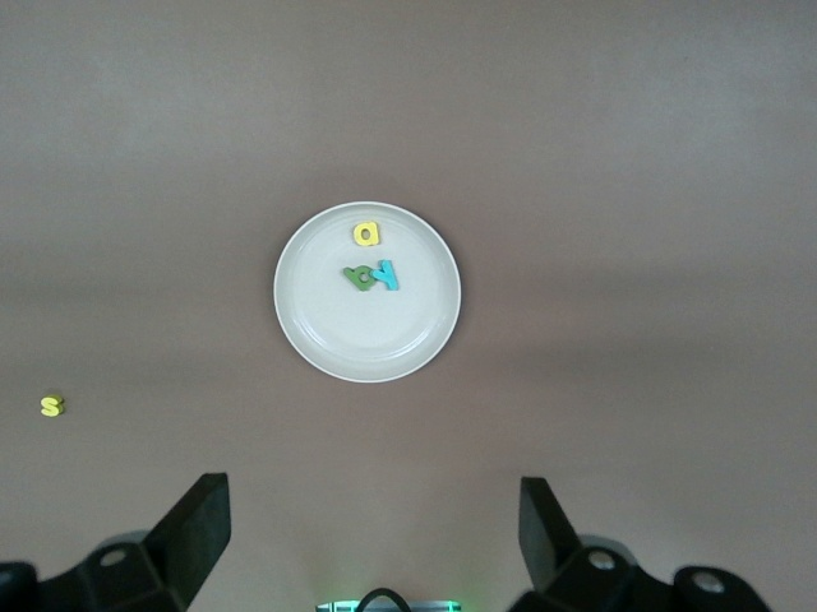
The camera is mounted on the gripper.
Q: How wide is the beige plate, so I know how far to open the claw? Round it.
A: about 20 cm
